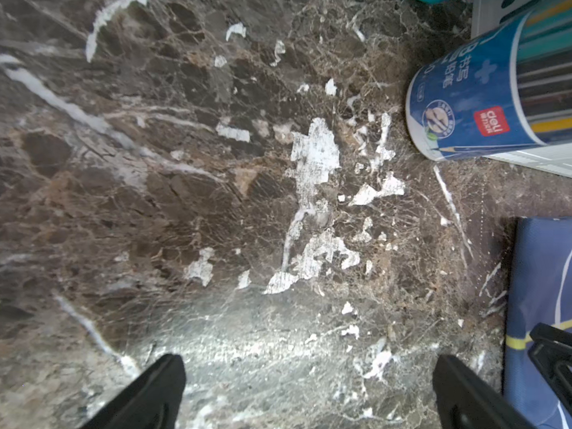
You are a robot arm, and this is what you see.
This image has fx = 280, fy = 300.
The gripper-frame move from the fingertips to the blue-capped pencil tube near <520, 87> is 4 inches right, 3 inches up and 3 inches forward.
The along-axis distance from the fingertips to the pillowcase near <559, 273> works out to 6 inches.
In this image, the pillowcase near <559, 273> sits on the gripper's right.
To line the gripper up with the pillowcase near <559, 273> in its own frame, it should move 9 inches right and 3 inches down.
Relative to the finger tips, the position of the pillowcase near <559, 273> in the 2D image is higher.
